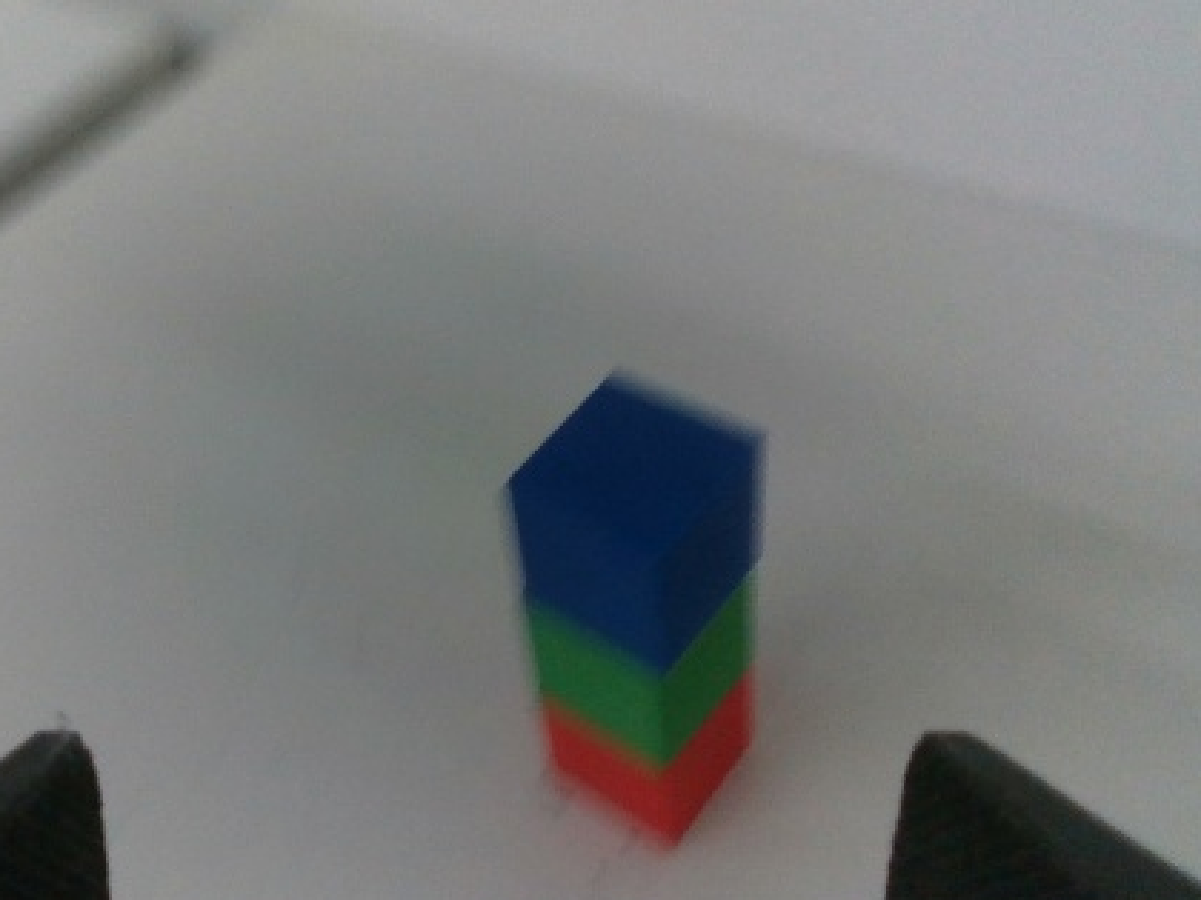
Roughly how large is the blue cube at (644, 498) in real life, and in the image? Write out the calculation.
Physical span: about 6.7 cm
Edges: (576, 622), (693, 412)
Span in the image = sqrt((693 - 576)^2 + (622 - 412)^2) = 240 px
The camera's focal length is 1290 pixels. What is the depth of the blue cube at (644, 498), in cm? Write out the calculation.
Depth = focal length * physical span / span in the image = 1290 * 6.7 / 240 = 36.0 cm
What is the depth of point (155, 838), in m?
0.454
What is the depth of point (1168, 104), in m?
0.540
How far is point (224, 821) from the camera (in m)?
0.454
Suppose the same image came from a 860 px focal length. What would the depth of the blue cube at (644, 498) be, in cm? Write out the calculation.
Depth = focal length * physical span / span in the image = 860 * 6.7 / 240 = 24.0 cm
